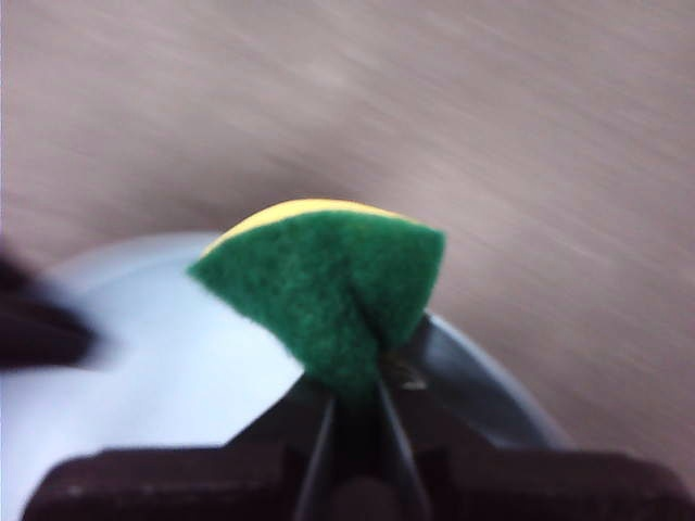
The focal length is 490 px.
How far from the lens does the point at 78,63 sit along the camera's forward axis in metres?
0.429

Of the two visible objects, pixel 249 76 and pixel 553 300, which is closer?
pixel 553 300

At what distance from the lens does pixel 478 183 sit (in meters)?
0.368

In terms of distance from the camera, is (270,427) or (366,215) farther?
(366,215)

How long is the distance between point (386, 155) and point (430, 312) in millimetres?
132

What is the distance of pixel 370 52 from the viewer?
0.432 m

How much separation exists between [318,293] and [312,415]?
2.6 centimetres

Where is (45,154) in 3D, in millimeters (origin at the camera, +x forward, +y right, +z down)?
(387, -245, -82)

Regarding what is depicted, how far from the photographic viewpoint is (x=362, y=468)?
0.107m

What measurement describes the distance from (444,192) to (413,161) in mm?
37

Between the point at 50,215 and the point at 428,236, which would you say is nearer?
the point at 428,236

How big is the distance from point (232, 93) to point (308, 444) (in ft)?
1.262

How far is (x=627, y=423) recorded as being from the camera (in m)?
0.288

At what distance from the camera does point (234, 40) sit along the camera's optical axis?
43.8 centimetres

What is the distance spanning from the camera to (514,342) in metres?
0.313

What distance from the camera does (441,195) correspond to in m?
0.365

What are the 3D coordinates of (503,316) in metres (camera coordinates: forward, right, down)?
(0.321, 0.096, 0.038)

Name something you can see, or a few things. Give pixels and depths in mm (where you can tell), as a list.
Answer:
- plate [163, 326]
- cloth [326, 282]: 105 mm
